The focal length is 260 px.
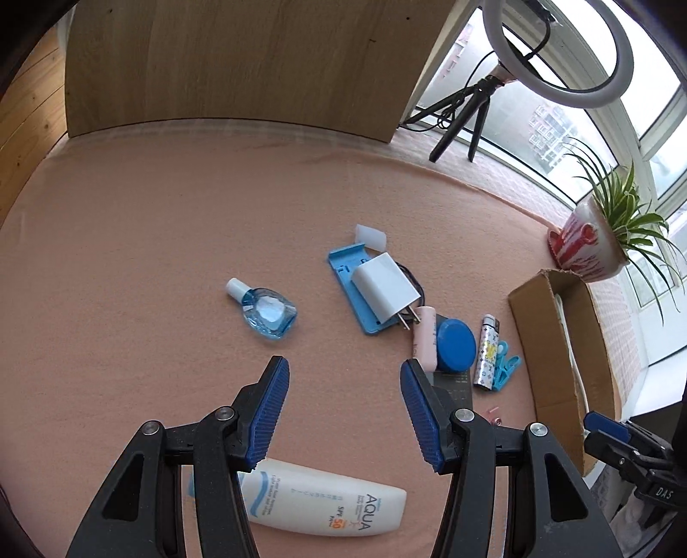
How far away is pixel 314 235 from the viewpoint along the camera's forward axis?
235 mm

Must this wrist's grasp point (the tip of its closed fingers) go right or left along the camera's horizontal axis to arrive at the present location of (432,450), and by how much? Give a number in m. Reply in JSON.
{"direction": "right", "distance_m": 0.027}

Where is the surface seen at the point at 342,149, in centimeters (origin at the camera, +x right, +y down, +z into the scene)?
(-0.3, -18.4, 30.4)

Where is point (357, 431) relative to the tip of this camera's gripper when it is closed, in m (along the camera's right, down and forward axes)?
(0.009, 0.066, 0.042)

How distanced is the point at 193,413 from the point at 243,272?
0.371 ft

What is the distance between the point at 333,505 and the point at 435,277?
224 mm

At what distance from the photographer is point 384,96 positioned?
0.295 meters

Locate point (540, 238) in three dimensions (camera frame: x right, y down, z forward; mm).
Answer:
(393, -107, 417)

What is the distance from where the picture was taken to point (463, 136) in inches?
18.90

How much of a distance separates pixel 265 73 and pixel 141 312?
31.2 centimetres

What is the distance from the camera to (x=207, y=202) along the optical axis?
0.214m

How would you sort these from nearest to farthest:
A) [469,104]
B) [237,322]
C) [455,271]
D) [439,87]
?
[237,322], [455,271], [469,104], [439,87]

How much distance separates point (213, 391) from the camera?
15.4 centimetres

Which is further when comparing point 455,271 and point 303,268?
point 455,271

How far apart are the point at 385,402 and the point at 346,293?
93mm

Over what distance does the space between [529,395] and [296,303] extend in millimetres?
281

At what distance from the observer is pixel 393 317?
218mm

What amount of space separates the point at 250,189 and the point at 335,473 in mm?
257

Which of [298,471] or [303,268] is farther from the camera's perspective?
[303,268]

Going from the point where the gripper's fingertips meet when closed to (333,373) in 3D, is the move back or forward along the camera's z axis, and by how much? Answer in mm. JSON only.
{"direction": "forward", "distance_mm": 57}

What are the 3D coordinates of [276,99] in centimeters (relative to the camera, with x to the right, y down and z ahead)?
(-9.1, -25.8, 27.5)

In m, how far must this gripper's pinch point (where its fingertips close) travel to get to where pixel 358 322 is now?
0.082

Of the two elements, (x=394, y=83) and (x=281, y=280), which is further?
(x=394, y=83)

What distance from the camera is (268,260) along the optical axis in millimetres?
210

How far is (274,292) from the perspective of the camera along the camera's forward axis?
0.188 m

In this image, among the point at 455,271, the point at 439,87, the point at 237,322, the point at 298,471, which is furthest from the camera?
the point at 439,87

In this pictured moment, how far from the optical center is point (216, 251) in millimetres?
197
